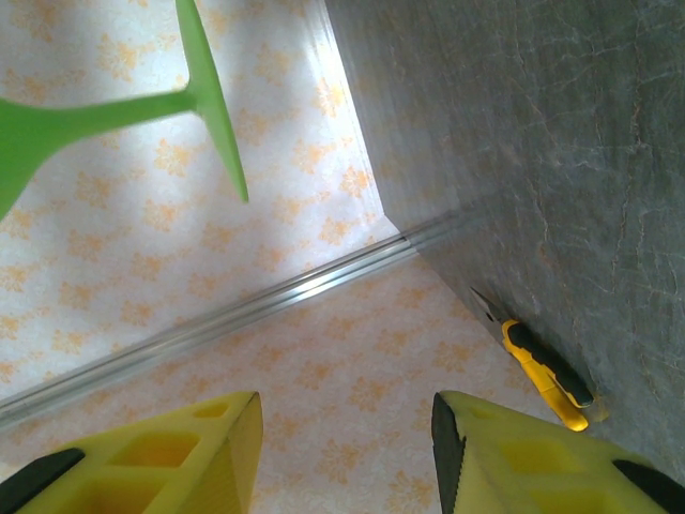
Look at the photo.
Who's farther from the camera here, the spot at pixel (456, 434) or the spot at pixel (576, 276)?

spot at pixel (576, 276)

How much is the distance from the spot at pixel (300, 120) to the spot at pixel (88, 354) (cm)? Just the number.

54.7

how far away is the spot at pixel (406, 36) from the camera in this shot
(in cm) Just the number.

36.6

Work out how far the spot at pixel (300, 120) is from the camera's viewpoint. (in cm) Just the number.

63.7

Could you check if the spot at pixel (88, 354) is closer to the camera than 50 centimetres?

Nope.

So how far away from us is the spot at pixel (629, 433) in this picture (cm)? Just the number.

28.4

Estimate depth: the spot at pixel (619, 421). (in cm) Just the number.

29.0

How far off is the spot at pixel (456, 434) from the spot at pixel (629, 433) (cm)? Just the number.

29.1

